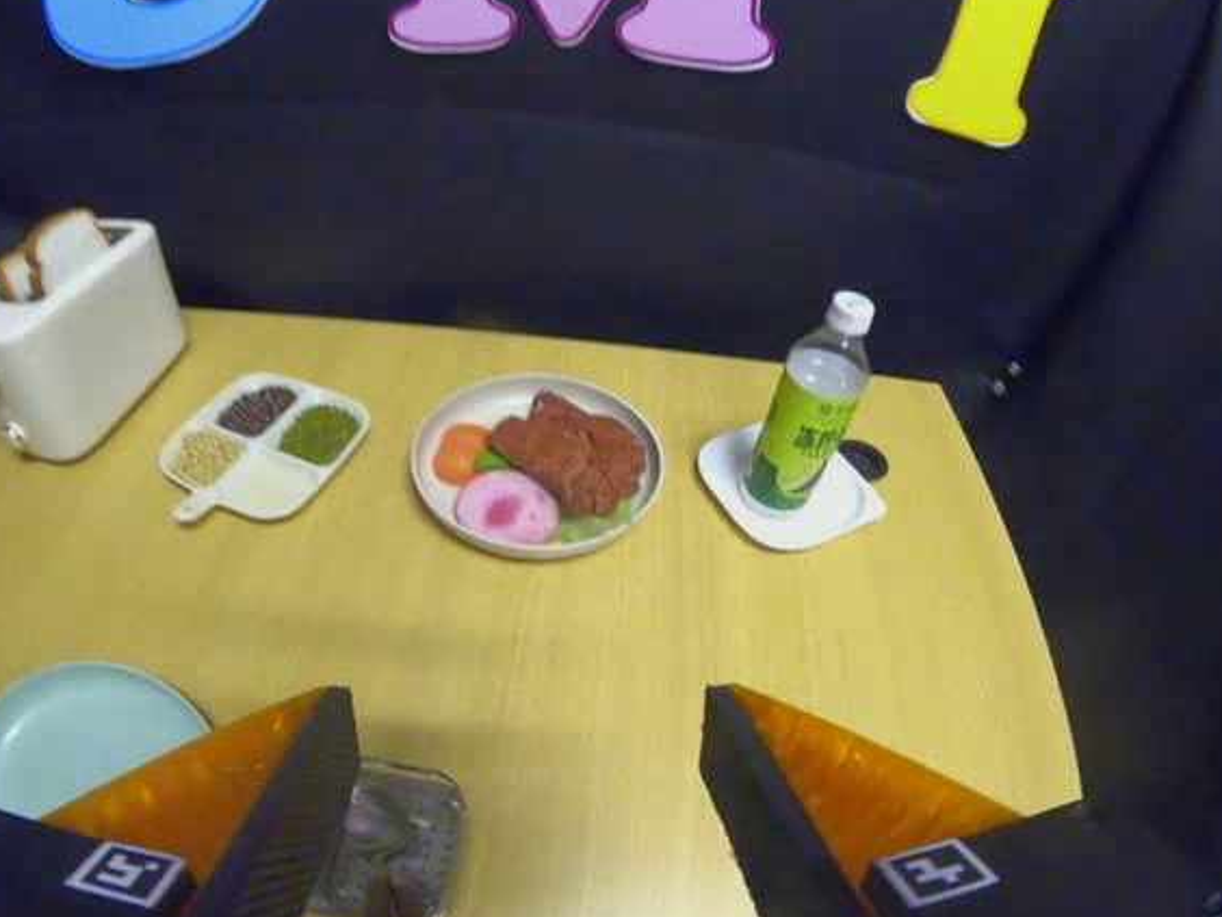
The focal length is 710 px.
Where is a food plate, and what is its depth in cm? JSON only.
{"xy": [501, 395], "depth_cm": 65.1}
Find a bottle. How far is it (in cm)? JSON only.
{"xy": [830, 367], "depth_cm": 43.9}
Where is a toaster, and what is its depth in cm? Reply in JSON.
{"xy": [68, 352], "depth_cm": 51.8}
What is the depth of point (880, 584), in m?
0.503
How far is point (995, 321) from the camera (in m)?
0.726
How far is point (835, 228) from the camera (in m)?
0.656
